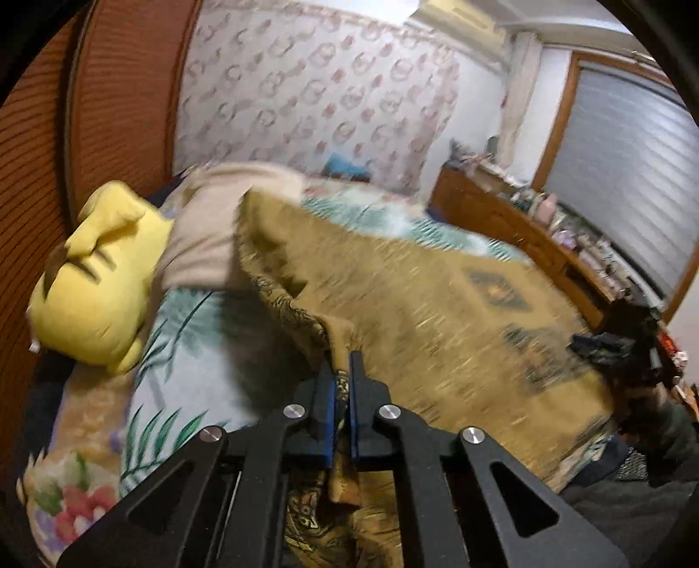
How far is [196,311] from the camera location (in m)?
0.189

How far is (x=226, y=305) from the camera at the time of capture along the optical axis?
203 mm

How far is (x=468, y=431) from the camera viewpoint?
0.064 m

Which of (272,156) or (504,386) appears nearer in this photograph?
(504,386)

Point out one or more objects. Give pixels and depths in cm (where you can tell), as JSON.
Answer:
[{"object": "yellow plush toy", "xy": [96, 279]}, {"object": "beige pillow", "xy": [209, 227], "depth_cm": 23.7}]

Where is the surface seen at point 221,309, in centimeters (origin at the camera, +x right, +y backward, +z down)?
(-9.5, -19.9, 1.2)

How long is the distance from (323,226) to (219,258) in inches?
4.76

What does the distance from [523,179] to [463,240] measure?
77.57 inches

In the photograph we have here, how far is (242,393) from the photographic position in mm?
154

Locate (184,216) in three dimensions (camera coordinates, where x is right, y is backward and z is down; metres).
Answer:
(-0.173, -0.252, -0.085)

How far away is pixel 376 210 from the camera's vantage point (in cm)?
42.1

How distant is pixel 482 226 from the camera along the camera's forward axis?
5.690ft

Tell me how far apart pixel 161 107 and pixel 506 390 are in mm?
1286

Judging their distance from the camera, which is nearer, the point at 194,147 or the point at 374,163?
the point at 194,147

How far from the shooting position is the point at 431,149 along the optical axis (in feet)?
6.749

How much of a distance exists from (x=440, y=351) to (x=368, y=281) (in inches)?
3.63

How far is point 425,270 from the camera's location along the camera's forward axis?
1.004 ft

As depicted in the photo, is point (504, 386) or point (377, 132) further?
point (377, 132)
